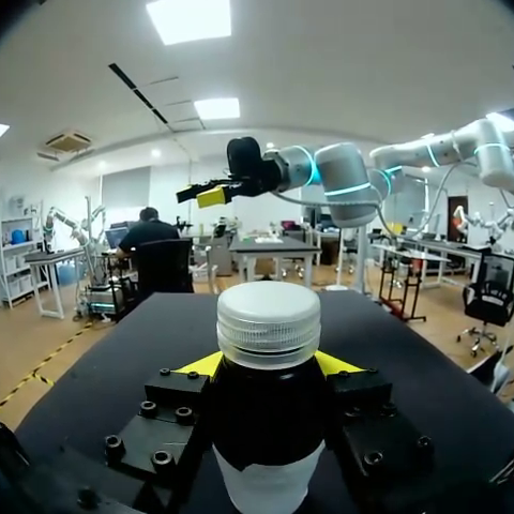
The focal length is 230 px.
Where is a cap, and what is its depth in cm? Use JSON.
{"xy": [269, 320], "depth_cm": 8.0}
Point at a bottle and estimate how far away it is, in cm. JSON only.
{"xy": [267, 418], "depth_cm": 7.8}
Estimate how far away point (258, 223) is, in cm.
415.4
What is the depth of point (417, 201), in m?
4.160
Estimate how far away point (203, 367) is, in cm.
9.3
